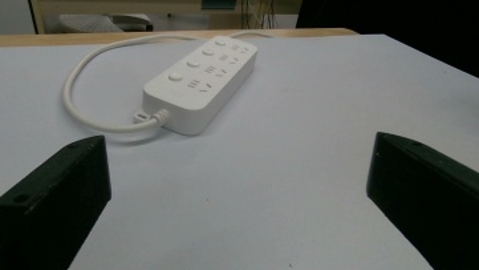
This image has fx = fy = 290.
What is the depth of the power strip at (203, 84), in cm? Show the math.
Physical size ≈ 7.4 cm
Edge pixels: (177, 62), (226, 103)
Size in pixels = √((226 − 177)² + (103 − 62)²) = 64 px
Distance from the camera = focal length × physical size / size in pixels = 290 × 7.4 / 64 = 33.5 cm
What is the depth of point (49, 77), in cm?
32.9
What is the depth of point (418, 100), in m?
0.42
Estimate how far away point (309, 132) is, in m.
0.32
